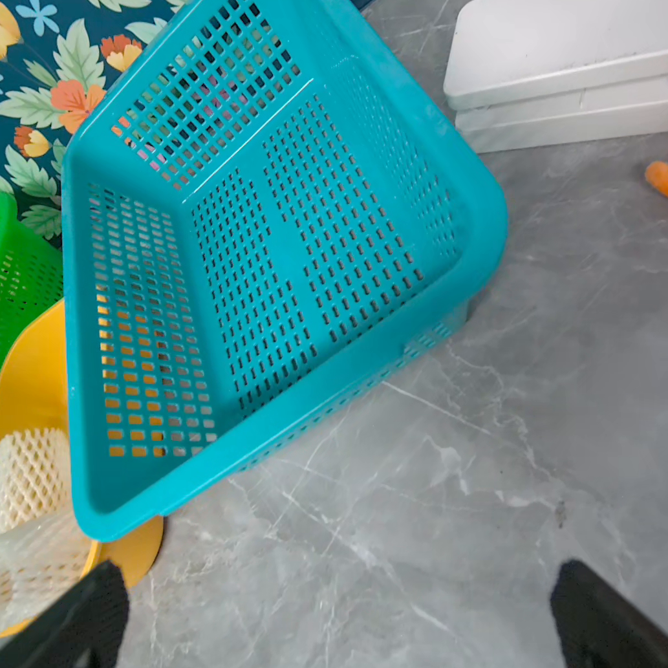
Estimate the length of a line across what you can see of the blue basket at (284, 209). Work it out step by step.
True size ~ 25.6 cm
Edge pixels: (67, 366), (416, 85)
Size in the image = sqrt((416 - 67)**2 + (366 - 85)**2) = 448 px
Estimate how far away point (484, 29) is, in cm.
26.3
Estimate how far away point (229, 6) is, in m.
0.345
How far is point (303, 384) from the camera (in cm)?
18.5
